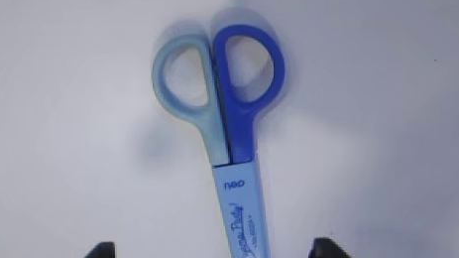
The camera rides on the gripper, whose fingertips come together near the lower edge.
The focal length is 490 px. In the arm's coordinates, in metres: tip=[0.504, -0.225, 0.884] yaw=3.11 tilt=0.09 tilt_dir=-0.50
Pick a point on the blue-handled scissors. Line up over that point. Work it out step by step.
Blue-handled scissors: at (231, 145)
Where the gripper would land: (222, 135)
Error right in the image ≈ 0.004 m
Error up in the image ≈ -0.004 m
Image right, in the arm's axes = (cos(yaw), sin(yaw)) = (cos(3.11), sin(3.11)) = (-1.000, 0.032)
Image up, in the arm's axes = (-sin(yaw), cos(yaw)) = (-0.032, -1.000)
Move = error right × image right + error up × image up = 0.004 × (-1.000, 0.032) + (-0.004) × (-0.032, -1.000) = (-0.004, 0.004) m
Goal = tip + move = (0.504, -0.225) + (-0.004, 0.004) = (0.500, -0.221) m
Distance to move = √((-0.004)² + 0.004²) = 0.006 m
Lined up before the move (within 0.02 m)? 0.006 < 0.02, so yes
